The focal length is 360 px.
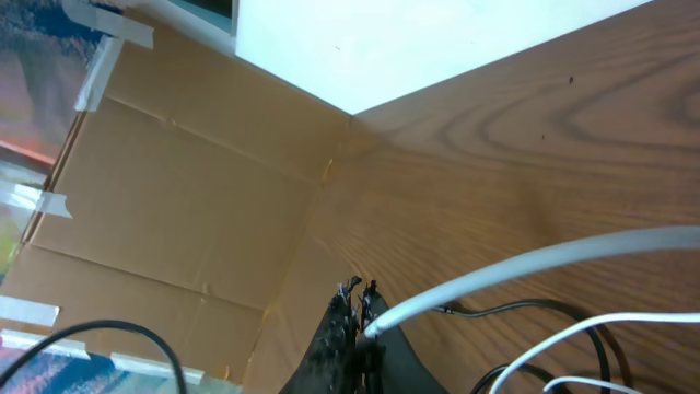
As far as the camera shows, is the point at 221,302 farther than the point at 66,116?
Yes

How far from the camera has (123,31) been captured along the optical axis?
32.15 inches

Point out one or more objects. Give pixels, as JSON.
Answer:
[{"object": "thin white cable", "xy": [525, 271]}]

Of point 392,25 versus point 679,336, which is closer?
point 679,336

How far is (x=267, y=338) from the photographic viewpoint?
0.899 meters

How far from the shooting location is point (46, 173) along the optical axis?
0.798 m

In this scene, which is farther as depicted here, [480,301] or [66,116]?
[66,116]

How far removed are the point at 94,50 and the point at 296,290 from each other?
72.2 centimetres

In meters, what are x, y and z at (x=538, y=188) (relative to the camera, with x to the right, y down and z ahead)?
(0.177, -0.006, 0.326)

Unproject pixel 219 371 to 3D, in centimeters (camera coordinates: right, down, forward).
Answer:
(-34.8, 48.1, 96.2)

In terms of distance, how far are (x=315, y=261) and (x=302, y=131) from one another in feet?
1.194

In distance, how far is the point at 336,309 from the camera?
88 mm

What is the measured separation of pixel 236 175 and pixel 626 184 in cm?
82.8

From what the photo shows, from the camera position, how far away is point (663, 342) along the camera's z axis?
203mm

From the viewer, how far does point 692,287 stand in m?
0.201

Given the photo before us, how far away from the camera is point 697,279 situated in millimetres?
201

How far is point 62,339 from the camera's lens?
842mm

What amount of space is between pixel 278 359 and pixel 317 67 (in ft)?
2.117
